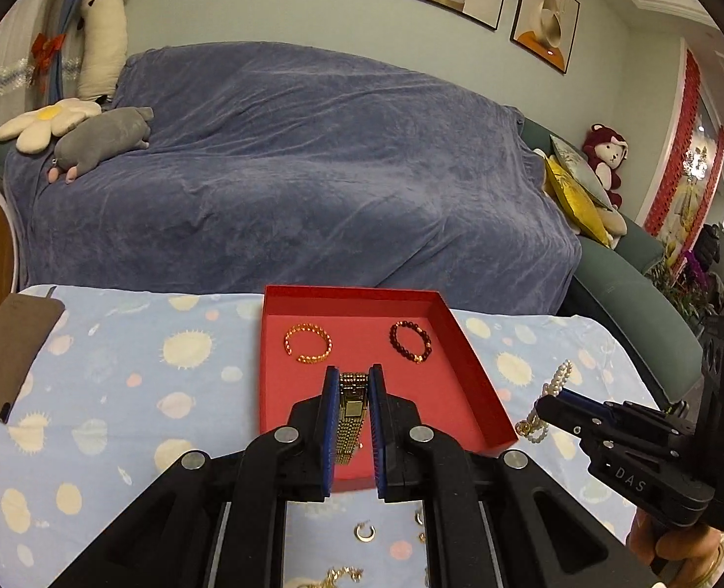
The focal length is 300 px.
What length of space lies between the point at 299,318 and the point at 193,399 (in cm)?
17.5

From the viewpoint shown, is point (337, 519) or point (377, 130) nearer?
point (337, 519)

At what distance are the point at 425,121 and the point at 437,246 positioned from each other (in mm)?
659

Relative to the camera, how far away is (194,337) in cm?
32.5

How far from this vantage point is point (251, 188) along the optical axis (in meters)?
0.740

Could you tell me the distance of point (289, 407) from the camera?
0.290 metres

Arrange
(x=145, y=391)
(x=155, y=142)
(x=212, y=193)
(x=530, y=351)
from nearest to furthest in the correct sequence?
(x=145, y=391) < (x=530, y=351) < (x=212, y=193) < (x=155, y=142)

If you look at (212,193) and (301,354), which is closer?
(301,354)

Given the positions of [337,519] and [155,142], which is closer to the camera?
[337,519]

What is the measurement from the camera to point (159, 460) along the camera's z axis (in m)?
0.200

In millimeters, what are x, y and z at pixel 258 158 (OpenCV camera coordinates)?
(-348, -459, 916)

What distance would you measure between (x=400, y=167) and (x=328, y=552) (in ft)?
3.753

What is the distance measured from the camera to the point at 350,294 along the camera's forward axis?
39.6cm

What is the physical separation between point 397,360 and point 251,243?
560mm

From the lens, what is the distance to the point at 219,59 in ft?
3.035

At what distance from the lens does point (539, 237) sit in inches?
39.22

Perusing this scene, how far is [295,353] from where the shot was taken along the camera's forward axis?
0.347 m

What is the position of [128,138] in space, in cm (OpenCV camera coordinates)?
(-84.2, -57.4, 75.4)

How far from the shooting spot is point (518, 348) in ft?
1.468

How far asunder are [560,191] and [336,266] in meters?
1.167

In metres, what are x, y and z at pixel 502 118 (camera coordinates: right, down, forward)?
(0.755, -0.946, 1.308)

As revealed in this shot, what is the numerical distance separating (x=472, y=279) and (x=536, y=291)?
319 mm

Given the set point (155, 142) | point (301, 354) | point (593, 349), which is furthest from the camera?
point (155, 142)
